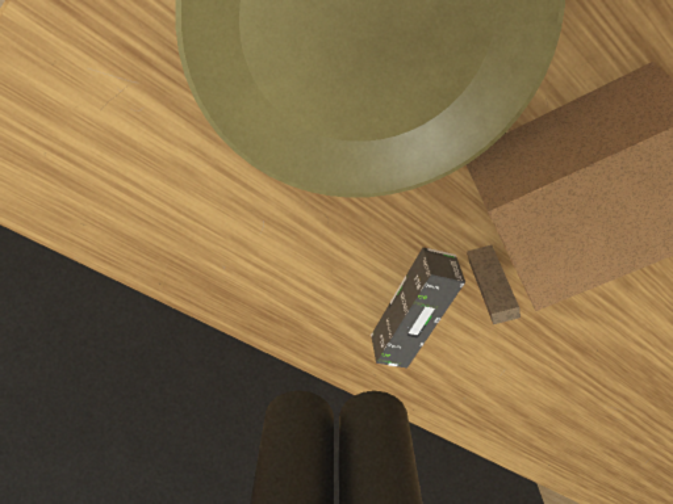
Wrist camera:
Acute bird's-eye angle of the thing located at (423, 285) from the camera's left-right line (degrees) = 70
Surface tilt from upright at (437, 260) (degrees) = 0
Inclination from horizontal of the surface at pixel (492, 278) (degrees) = 90
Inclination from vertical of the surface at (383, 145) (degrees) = 64
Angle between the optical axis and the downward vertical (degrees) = 41
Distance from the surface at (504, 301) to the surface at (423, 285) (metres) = 0.05
